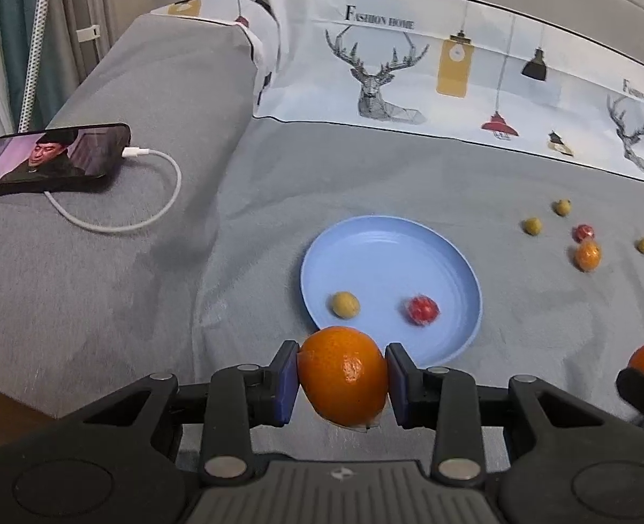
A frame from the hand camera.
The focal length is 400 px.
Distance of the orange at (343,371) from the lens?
12.9 centimeters

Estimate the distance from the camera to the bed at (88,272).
24.3 centimeters

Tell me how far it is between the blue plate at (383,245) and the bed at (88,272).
33.0 centimeters

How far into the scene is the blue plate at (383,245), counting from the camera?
47.2 centimeters

